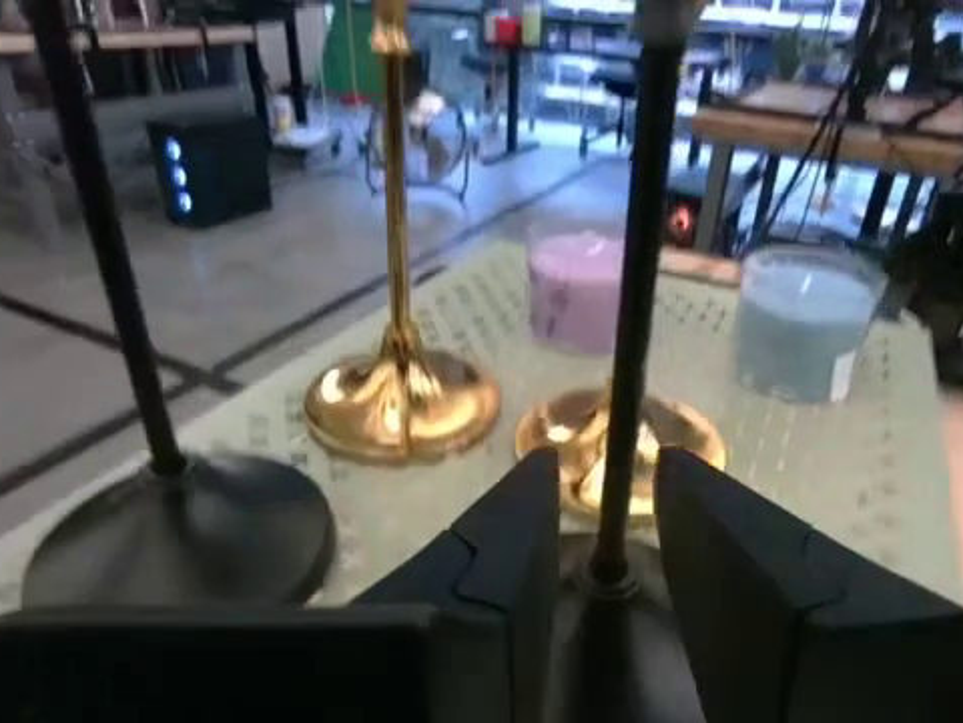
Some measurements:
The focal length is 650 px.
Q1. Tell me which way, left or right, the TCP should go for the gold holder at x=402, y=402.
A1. left

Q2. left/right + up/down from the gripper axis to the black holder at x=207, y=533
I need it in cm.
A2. left: 10.6 / down: 4.9

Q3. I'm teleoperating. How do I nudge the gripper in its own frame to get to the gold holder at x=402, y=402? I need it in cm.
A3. left: 6.4 / down: 3.6 / forward: 11.7

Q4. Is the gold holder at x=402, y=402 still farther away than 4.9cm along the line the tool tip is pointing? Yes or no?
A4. yes

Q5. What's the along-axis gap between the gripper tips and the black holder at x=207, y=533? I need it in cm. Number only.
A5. 5.6

